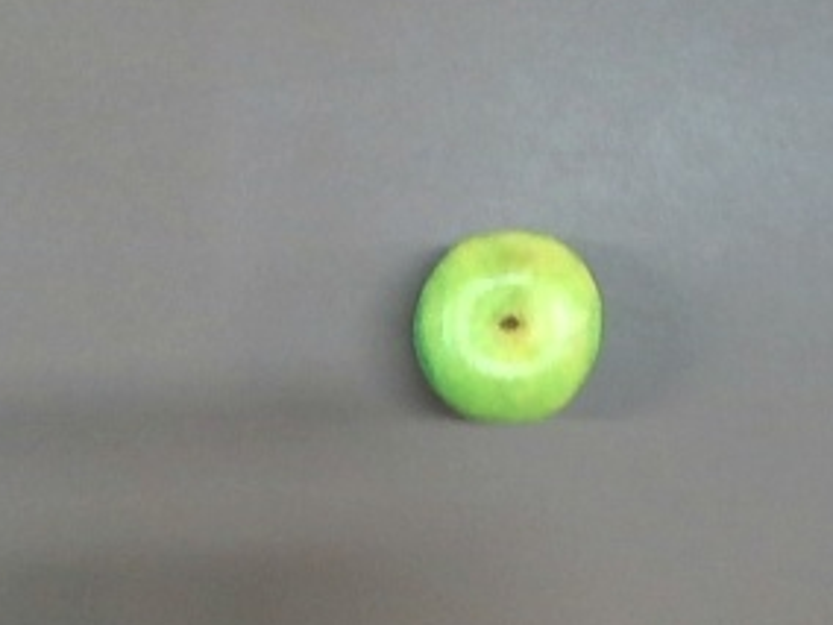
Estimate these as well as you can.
* **the apple width, estimated:** 7.2 centimeters
